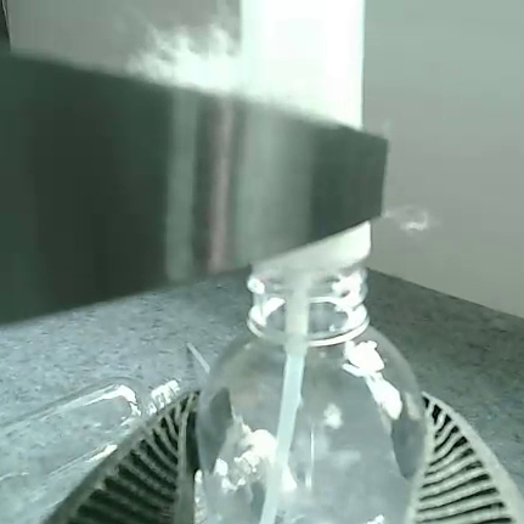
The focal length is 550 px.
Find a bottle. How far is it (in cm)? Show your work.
Pixel: (342, 489)
Edges: (196, 424), (420, 397)
Size in pixels = sqrt((420 - 196)**2 + (424 - 397)**2) = 226 px
Real size ~ 4.5 cm
Distance from the camera = focal length * real size / size in pixels = 550 * 4.5 / 226 = 11.0 cm
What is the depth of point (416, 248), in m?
0.479
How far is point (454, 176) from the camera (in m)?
0.442
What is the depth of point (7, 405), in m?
0.295
